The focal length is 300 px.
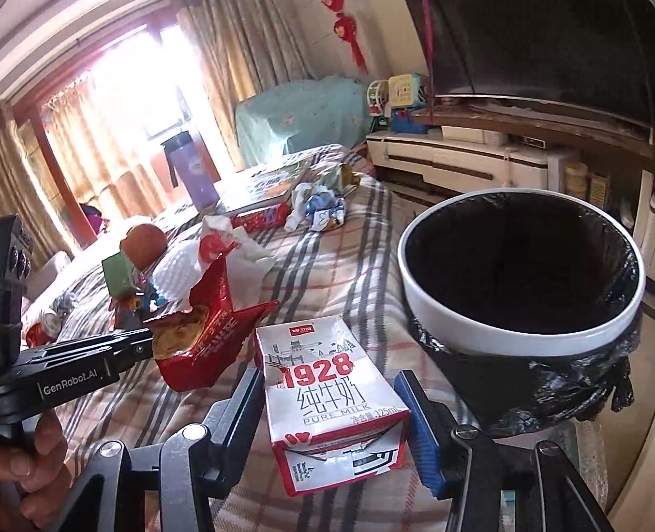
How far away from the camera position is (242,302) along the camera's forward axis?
0.24m

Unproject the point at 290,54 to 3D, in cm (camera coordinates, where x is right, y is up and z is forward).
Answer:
(-32.9, 194.2, 220.1)

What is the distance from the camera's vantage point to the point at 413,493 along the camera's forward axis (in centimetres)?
10.5

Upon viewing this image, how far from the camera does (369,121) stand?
1.72 meters

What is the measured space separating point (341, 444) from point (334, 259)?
0.693 ft

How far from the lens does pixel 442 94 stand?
126.1cm

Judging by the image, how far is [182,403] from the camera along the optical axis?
19.3 cm

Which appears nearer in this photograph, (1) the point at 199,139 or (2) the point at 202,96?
(2) the point at 202,96

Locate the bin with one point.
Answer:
(520, 304)

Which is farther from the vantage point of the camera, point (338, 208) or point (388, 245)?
point (338, 208)

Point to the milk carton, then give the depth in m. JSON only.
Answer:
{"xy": [331, 401], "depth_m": 0.099}

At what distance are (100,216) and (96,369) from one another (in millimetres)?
3668

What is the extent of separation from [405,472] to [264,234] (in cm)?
34.4

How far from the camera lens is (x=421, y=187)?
1.52m

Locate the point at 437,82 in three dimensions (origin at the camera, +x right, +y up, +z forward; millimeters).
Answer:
(556, 959, 1252)

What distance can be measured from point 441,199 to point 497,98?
1.974 ft

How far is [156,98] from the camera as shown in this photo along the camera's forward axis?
9.020 feet

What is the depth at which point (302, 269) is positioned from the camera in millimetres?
287
